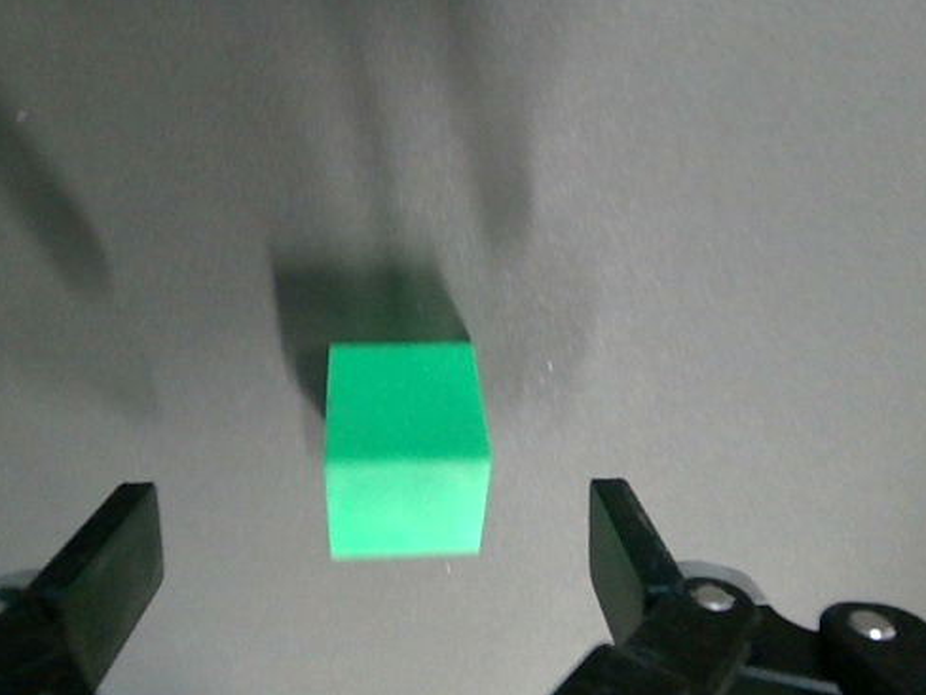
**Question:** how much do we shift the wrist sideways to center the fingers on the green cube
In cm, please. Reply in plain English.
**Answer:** Probably 0.7 cm to the right.

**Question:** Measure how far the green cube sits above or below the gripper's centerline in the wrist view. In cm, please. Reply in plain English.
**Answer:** Go 2.4 cm up.

